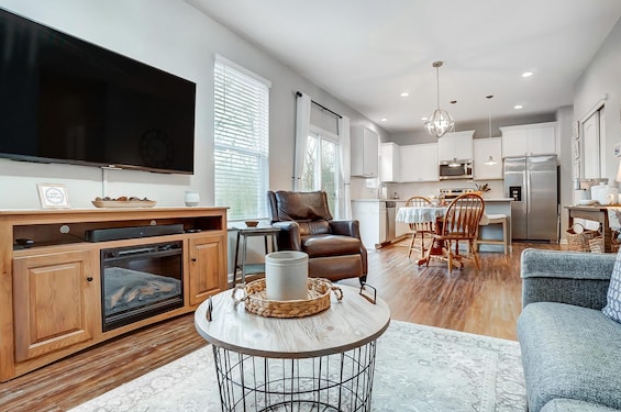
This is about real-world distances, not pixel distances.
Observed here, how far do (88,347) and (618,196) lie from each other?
4601 mm

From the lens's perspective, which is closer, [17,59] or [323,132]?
[17,59]

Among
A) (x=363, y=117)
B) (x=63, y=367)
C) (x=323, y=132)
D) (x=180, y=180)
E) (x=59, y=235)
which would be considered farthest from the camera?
(x=363, y=117)

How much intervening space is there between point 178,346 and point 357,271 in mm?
1732

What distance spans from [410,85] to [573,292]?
14.4ft

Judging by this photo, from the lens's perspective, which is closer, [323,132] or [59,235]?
[59,235]

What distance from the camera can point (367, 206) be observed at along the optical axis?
612cm

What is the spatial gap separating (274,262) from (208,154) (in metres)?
2.36

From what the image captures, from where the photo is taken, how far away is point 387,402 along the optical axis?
140cm

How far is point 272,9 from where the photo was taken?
10.1 feet

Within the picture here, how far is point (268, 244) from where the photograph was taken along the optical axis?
382 centimetres

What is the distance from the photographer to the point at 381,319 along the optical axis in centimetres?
106

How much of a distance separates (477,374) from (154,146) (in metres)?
2.65

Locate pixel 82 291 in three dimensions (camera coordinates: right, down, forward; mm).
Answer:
(-1289, 485, 1888)

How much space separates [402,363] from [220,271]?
5.45 feet

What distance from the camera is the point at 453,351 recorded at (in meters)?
1.87

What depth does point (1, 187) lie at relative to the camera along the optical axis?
1.93 metres

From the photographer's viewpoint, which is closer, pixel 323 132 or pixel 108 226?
pixel 108 226

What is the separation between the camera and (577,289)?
129cm

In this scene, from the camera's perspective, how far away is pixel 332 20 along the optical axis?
326 cm

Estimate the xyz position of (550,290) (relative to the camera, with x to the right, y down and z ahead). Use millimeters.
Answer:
(979, 345, 1328)

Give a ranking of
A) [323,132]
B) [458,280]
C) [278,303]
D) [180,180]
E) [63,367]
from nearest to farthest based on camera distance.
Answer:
[278,303], [63,367], [180,180], [458,280], [323,132]

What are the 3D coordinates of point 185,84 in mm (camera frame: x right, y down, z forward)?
(-1087, -1062, 2865)
